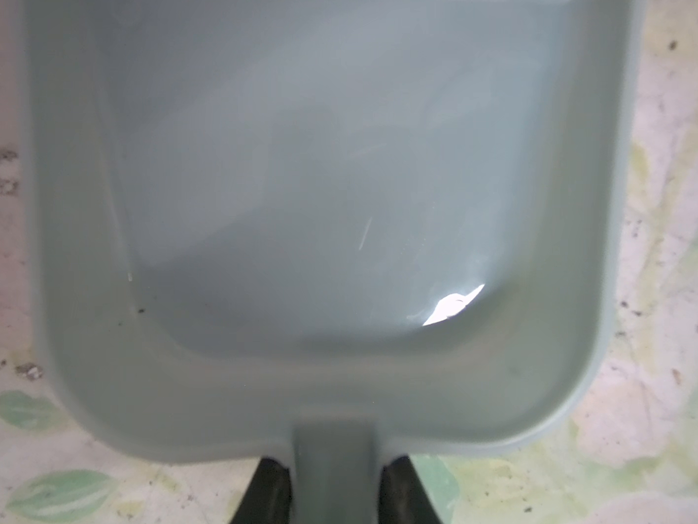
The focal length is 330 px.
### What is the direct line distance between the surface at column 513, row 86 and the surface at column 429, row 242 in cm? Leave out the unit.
4.3

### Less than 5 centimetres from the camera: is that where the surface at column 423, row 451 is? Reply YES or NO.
NO

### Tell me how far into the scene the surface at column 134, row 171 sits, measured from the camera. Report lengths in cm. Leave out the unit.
8.2

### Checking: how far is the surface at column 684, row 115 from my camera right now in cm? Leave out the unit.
9.1

